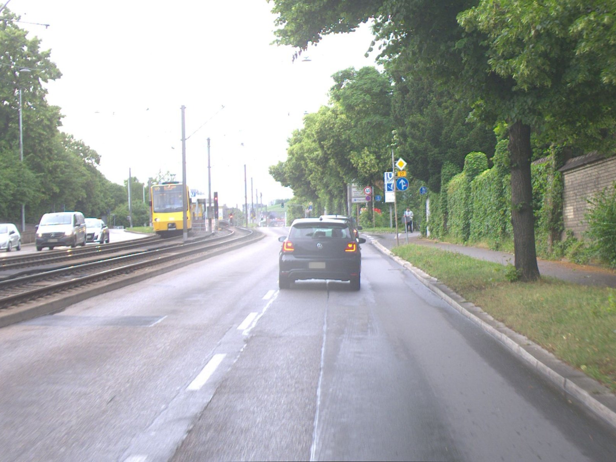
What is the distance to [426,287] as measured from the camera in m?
25.9

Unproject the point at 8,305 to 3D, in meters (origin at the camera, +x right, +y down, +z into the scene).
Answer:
(-4.65, 1.14, 20.53)

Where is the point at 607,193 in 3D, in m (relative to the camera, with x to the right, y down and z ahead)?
(6.71, -0.84, 29.47)

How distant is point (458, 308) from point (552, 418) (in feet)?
35.5

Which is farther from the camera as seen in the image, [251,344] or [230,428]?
[251,344]

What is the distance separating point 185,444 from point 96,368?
414 centimetres

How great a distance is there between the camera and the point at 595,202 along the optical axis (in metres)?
32.7

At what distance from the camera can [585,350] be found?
1254 centimetres

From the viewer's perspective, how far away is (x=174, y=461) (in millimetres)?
7975

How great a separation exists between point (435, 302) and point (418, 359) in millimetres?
8376

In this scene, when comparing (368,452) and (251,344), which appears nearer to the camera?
(368,452)

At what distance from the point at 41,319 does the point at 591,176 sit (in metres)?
18.9

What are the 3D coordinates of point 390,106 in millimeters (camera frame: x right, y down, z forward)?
(4648, -6990, 74625)

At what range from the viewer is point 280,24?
23.0m

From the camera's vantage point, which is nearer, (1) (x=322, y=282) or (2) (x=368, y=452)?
(2) (x=368, y=452)

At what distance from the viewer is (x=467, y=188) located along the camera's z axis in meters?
56.3

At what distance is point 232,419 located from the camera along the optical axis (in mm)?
9507

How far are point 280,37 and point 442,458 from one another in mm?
15339

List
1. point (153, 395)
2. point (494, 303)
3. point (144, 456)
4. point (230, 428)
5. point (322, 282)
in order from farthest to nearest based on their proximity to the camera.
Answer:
point (322, 282) → point (494, 303) → point (153, 395) → point (230, 428) → point (144, 456)

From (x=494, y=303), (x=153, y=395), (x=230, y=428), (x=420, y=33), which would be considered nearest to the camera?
(x=230, y=428)

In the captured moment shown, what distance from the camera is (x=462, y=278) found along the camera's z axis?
25.4 metres

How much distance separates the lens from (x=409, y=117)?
6473cm

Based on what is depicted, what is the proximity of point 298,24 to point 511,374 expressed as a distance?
11780 millimetres
